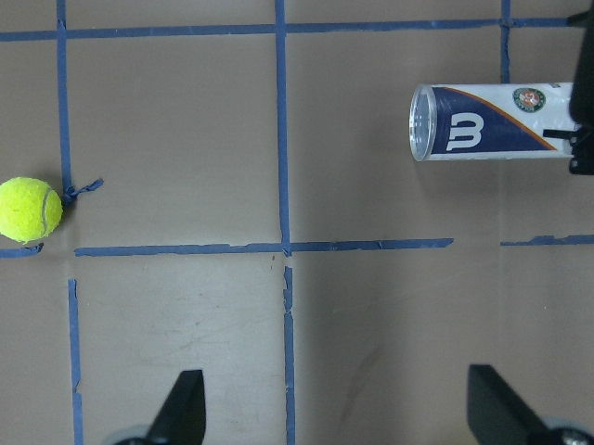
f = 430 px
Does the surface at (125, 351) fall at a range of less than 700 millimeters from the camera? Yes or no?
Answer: yes
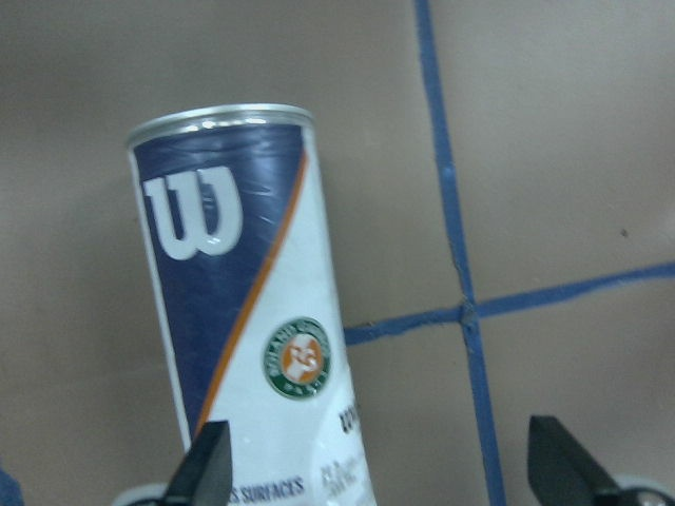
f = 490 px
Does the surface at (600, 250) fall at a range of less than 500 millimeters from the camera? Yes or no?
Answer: yes
